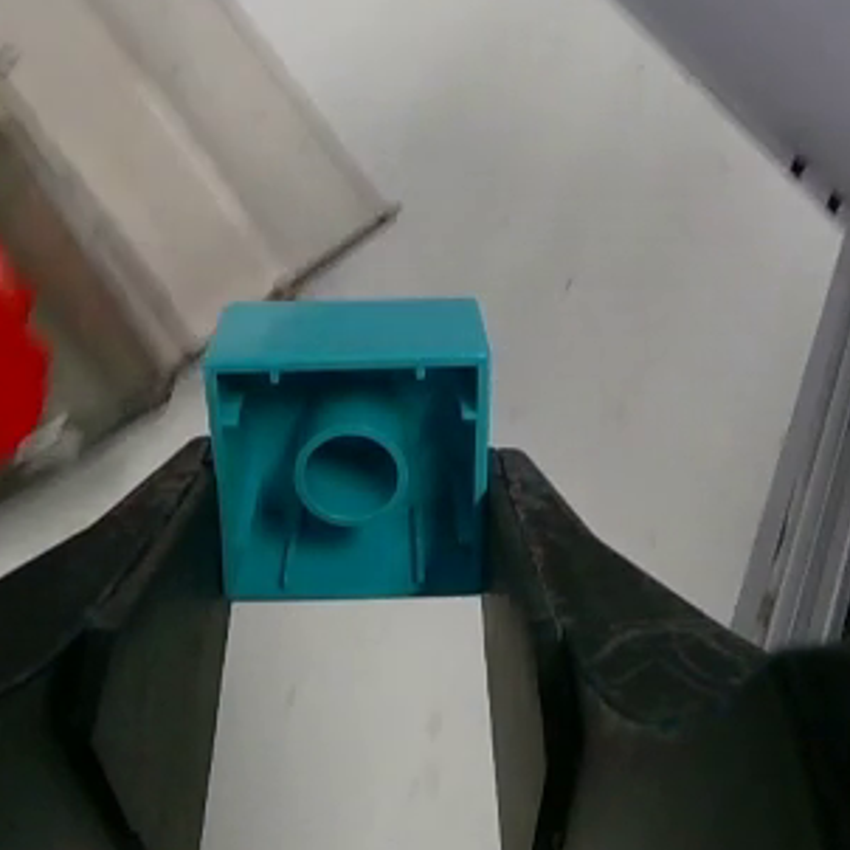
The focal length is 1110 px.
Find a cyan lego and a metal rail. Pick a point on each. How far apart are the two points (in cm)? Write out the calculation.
Cyan lego: at (350, 434), depth ≈ 12.6 cm
Metal rail: at (845, 403), depth ≈ 52.6 cm
Offset in the image plane ≈ 22.0 cm
Depth offset = 52.6 - 12.6 = 40.0 cm
Straight-line distance = sqrt(offset in the image plane^2 + depth offset^2) = sqrt(22.0^2 + 40.0^2) = 45.7 cm
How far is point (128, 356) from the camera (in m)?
0.28
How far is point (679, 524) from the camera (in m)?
0.44
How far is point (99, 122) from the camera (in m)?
0.36
